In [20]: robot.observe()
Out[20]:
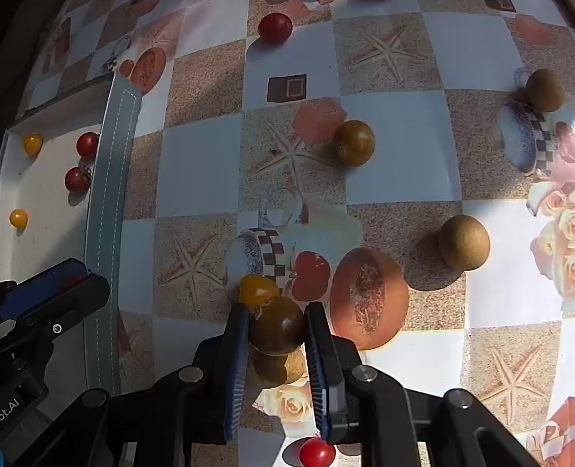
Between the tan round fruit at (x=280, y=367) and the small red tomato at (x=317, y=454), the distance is 5.5 centimeters.
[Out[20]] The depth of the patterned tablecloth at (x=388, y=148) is 16.5 centimeters.
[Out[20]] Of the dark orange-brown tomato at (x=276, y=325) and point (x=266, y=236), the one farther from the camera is point (x=266, y=236).
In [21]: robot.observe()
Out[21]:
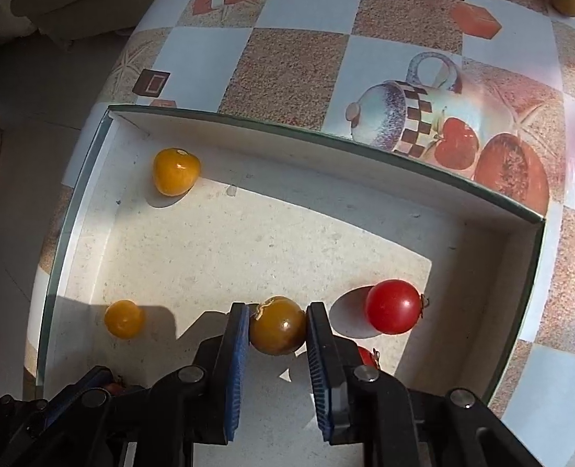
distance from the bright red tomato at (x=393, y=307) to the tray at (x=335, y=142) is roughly 6.3 centimeters
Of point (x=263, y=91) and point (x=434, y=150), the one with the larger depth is point (x=263, y=91).
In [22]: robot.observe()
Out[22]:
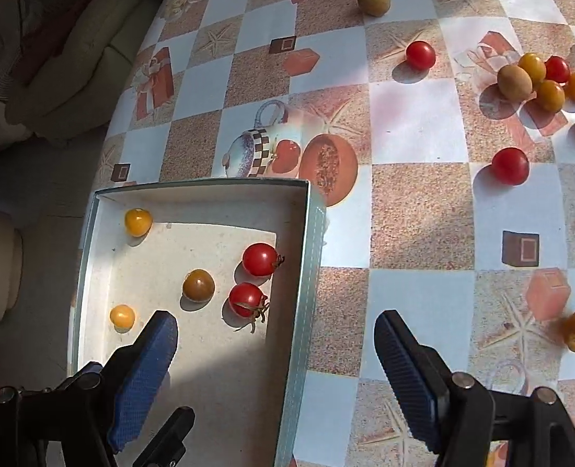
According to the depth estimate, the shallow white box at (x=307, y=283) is 17.5 centimeters from the camera.
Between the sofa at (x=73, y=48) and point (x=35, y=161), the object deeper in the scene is point (x=35, y=161).
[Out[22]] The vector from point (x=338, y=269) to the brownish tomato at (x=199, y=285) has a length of 9.2 centimeters.
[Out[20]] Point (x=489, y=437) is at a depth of 5.1 centimeters.
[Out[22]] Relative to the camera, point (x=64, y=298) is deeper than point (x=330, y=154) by 102.4 centimeters.
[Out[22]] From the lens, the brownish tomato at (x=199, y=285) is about 20.9 centimeters away.
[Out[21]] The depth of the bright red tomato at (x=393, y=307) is 11.1 centimeters.
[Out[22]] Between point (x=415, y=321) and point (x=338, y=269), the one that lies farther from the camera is point (x=338, y=269).
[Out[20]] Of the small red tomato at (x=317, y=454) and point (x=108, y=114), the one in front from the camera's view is the small red tomato at (x=317, y=454).
